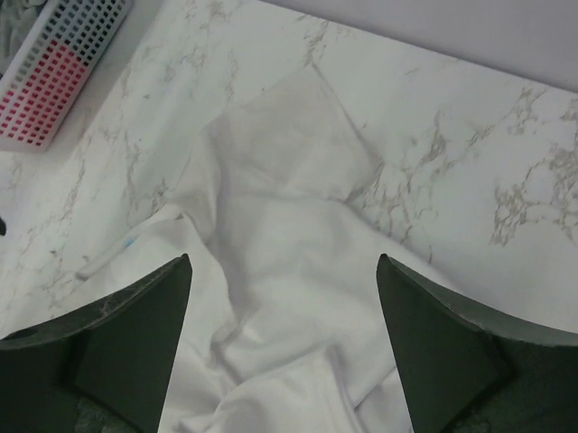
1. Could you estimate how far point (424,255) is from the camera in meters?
0.301 m
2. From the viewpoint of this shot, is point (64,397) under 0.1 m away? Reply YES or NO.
YES
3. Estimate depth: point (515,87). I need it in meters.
0.300 m
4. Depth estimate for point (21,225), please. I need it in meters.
0.522 m
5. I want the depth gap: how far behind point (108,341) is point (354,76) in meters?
0.279 m
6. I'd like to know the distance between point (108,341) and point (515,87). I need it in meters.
0.352 m
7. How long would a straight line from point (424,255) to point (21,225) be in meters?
0.561 m
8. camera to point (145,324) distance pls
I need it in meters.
0.103 m
